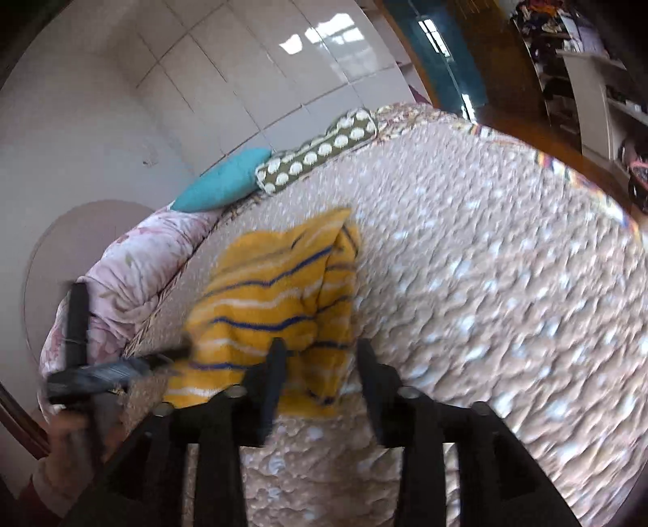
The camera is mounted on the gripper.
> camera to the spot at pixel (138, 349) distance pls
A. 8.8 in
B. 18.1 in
B
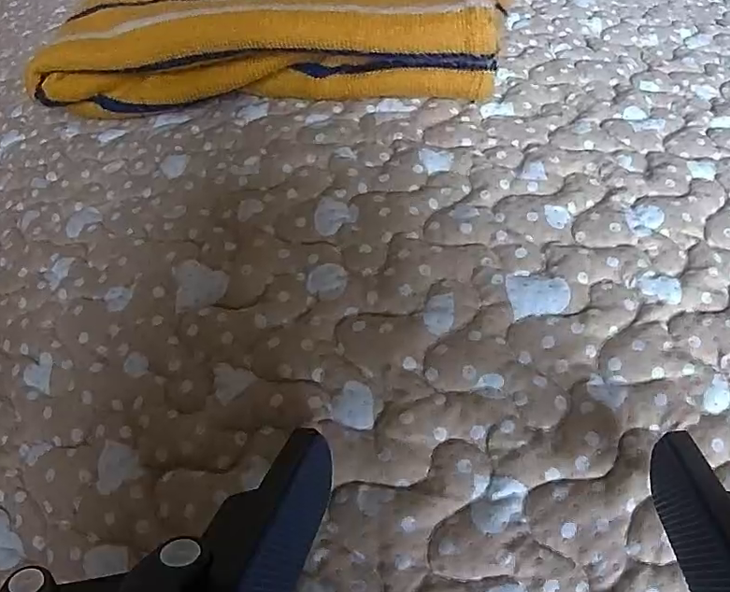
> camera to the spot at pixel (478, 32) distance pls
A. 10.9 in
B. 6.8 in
B
